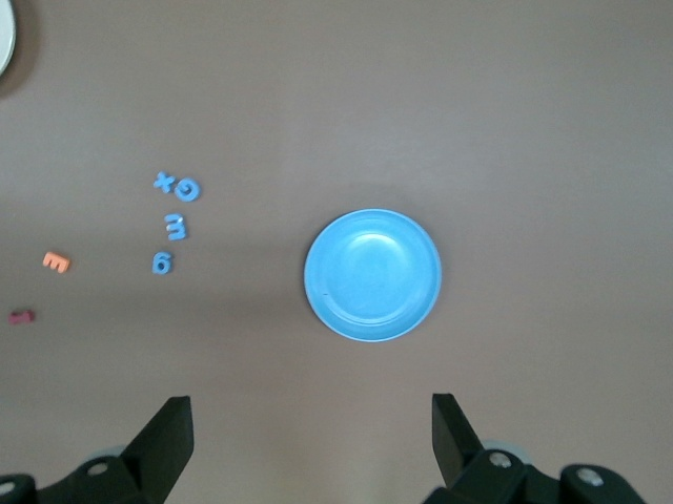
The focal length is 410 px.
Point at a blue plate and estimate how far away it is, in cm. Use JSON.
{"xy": [372, 272], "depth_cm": 61.2}
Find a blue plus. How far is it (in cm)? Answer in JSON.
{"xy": [164, 181], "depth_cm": 59.0}
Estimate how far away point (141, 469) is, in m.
0.11
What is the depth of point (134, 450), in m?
0.11
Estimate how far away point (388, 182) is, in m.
0.60
